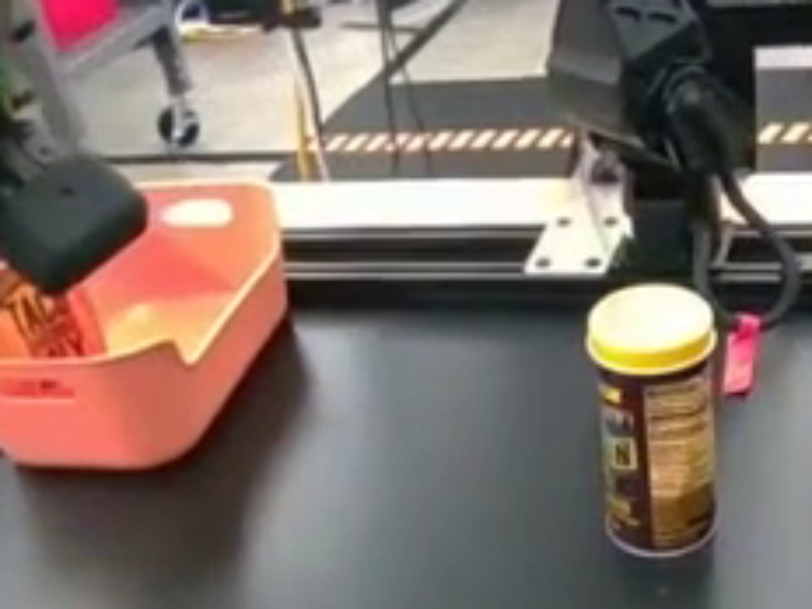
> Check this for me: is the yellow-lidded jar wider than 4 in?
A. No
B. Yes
A.
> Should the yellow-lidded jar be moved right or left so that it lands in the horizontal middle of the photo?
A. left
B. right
A.
